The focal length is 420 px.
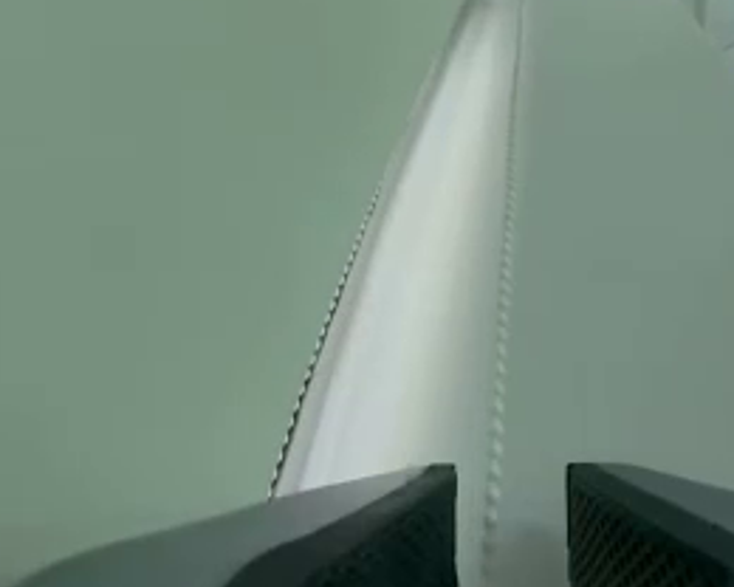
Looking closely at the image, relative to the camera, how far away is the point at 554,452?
138mm

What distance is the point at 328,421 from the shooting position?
194 mm

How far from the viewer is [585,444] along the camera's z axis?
0.14m

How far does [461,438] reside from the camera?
160 millimetres

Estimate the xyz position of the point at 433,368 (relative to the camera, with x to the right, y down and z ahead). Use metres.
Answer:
(0.028, 0.033, 0.184)

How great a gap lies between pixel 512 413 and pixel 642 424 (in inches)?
1.96

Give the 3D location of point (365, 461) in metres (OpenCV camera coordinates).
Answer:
(-0.002, 0.069, 0.174)

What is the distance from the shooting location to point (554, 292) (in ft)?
0.57

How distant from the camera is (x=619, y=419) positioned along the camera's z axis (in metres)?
0.14

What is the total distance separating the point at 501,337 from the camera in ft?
0.58

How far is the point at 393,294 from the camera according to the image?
219mm

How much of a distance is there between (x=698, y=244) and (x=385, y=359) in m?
0.15

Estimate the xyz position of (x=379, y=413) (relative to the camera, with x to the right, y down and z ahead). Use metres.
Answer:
(0.004, 0.052, 0.184)

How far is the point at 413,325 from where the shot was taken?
0.20 m

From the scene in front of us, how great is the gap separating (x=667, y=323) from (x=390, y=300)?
0.431ft
